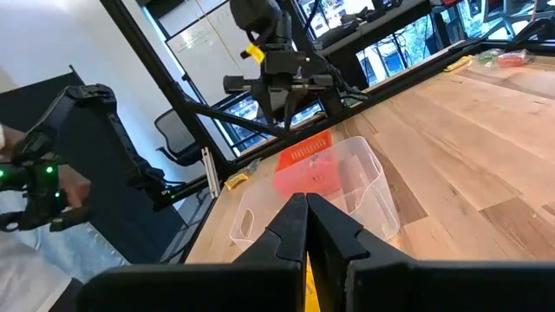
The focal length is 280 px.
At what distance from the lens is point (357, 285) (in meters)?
0.054

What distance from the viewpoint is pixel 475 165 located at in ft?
1.145

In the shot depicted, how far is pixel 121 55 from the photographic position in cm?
307.8

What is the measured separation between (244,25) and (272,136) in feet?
1.506

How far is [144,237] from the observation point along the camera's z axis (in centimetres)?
241.7

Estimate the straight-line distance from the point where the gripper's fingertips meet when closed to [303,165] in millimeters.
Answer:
322

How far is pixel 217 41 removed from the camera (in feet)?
10.108

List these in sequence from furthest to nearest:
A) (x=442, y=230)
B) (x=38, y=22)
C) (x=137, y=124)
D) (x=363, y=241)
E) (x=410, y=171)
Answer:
(x=137, y=124)
(x=38, y=22)
(x=410, y=171)
(x=442, y=230)
(x=363, y=241)

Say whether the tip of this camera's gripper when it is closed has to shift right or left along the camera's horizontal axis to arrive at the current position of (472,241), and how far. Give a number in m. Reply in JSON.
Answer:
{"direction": "right", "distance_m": 0.167}

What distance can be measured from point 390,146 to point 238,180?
1.297 ft

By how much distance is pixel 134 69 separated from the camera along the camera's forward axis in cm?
315.2

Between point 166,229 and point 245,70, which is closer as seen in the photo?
point 166,229

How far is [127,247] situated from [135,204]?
39.2cm

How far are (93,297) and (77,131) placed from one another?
106.13 inches

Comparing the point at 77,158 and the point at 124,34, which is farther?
the point at 77,158

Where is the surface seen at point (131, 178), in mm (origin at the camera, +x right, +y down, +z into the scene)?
(-441, 60, 810)

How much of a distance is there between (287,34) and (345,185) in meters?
0.267

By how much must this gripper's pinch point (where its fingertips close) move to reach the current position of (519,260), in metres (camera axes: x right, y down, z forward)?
(0.182, 0.066, 0.120)

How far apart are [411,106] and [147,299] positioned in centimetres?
64.9

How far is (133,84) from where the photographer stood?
3.140m

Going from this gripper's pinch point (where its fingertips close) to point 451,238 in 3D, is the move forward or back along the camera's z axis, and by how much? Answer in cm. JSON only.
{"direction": "forward", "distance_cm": 16.9}

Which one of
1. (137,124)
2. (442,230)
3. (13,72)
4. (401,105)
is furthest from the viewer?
(137,124)

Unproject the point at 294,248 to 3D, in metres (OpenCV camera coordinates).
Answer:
(0.002, 0.021, 0.064)

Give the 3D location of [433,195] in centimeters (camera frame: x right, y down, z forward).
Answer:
(18.1, 4.7, 34.2)

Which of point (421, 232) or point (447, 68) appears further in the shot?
point (447, 68)

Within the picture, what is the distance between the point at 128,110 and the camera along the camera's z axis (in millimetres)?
3010

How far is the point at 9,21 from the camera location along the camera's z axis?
2.170 m
